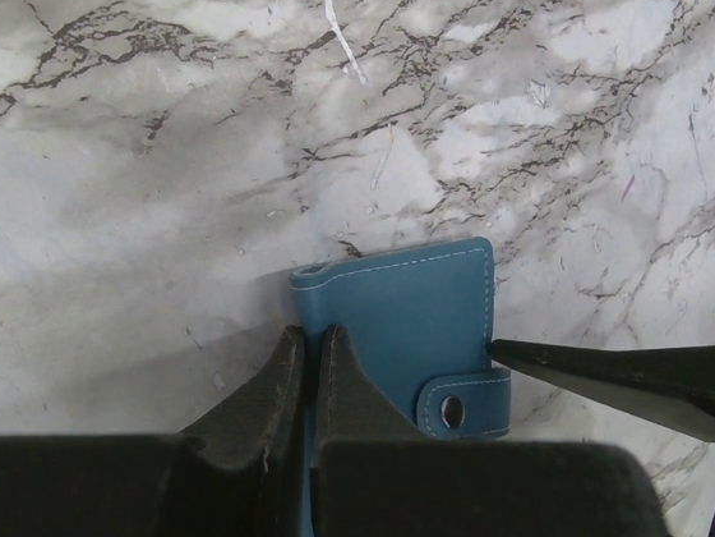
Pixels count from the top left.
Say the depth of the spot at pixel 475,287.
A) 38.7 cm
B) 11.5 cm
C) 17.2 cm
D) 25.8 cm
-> C)
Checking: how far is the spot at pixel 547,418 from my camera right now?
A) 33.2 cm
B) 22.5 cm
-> B)
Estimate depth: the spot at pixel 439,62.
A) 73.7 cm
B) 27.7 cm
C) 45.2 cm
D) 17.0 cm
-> D)
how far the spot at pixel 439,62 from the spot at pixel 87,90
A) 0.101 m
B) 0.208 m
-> A)
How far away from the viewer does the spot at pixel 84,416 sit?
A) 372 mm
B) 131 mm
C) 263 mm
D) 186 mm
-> B)
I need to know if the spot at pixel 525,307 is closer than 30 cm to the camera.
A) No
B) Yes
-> B)
